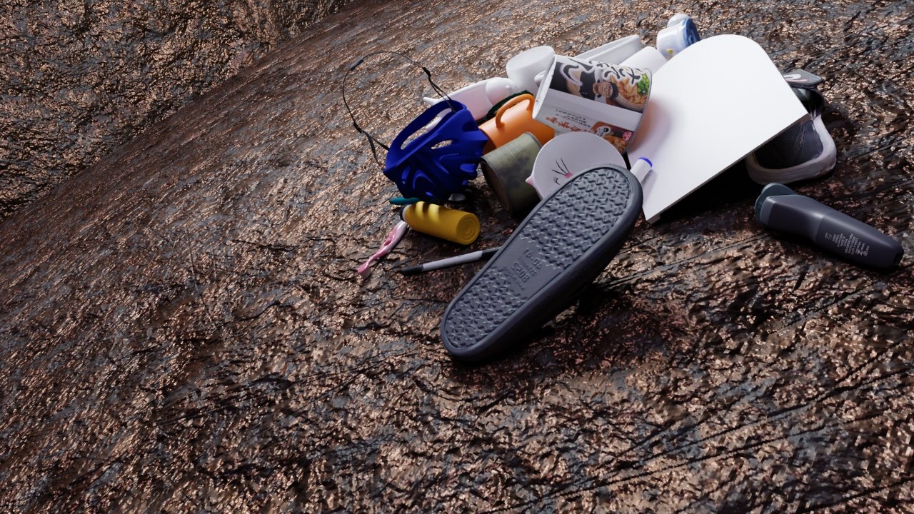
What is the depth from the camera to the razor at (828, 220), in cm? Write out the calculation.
Edge pixels: (756, 198), (898, 264)
Real size across the view ≈ 14.7 cm
Size in pixels = √((898 - 756)² + (264 - 198)²) = 157 px
Focal length ≈ 660 px
Depth = focal length · real size / size in pixels = 660 · 14.7 / 157 = 61.8 cm
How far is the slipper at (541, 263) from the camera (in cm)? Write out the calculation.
Edge pixels: (630, 172), (456, 358)
Real size across the view ≈ 27.1 cm
Size in pixels = √((630 - 456)² + (358 - 172)²) = 255 px
Depth = focal length · real size / size in pixels = 660 · 27.1 / 255 = 70.1 cm
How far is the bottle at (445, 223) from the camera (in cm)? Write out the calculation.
Edge pixels: (402, 212), (480, 231)
Real size across the view ≈ 11.3 cm
Size in pixels = √((480 - 402)² + (231 - 212)²) = 80 px
Depth = focal length · real size / size in pixels = 660 · 11.3 / 80 = 93.2 cm
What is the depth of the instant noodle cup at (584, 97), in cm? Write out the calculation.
Edge pixels: (540, 84), (643, 114)
Real size across the view ≈ 14.2 cm
Size in pixels = √((643 - 540)² + (114 - 84)²) = 107 px
Depth = focal length · real size / size in pixels = 660 · 14.2 / 107 = 87.6 cm
